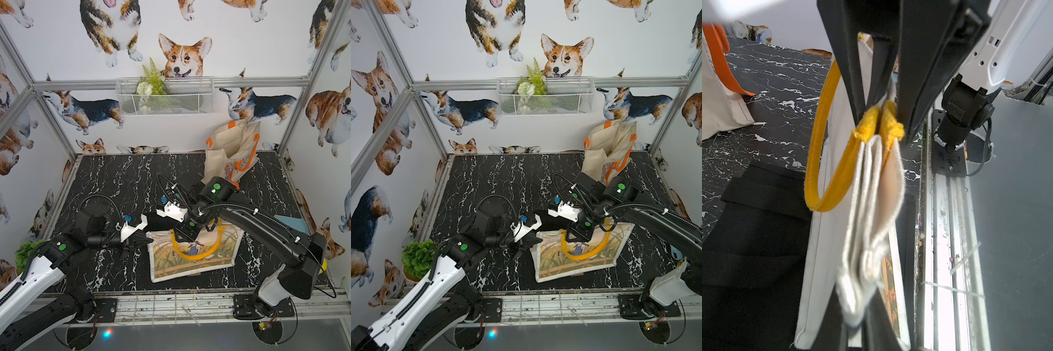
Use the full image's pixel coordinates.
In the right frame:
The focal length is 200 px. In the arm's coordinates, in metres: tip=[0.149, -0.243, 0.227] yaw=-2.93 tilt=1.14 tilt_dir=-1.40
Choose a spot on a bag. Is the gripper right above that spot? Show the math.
Bag: at (865, 227)
Where the gripper would land: (856, 282)
Error right in the image: about 0.001 m
Error up in the image: about 0.012 m
Image right, in the arm's axes = (cos(yaw), sin(yaw)) = (cos(-2.93), sin(-2.93)) = (-0.978, -0.210)
Image up, in the arm's axes = (-sin(yaw), cos(yaw)) = (0.210, -0.978)
Move = error right * image right + error up * image up = 0.001 * (-0.978, -0.210) + 0.012 * (0.210, -0.978) = (0.002, -0.012) m
Target = tip + move = (0.149, -0.243) + (0.002, -0.012) = (0.151, -0.255) m
Distance to move = sqrt(0.002^2 + (-0.012)^2) = 0.012 m
Lined up (within 0.02 m)? 0.012 < 0.02, so yes
